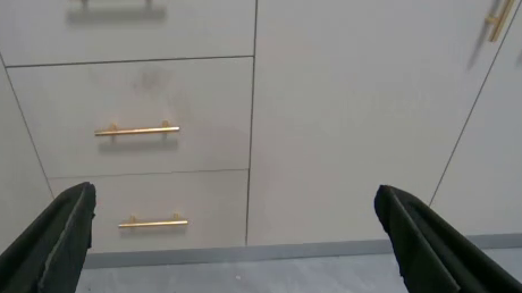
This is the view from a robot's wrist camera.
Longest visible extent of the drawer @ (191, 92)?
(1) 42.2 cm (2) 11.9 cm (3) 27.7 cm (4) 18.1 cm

1

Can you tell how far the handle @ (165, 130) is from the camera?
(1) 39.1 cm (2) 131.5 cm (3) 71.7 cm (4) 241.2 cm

3

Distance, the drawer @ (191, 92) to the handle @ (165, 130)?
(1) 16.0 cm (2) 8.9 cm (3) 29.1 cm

2

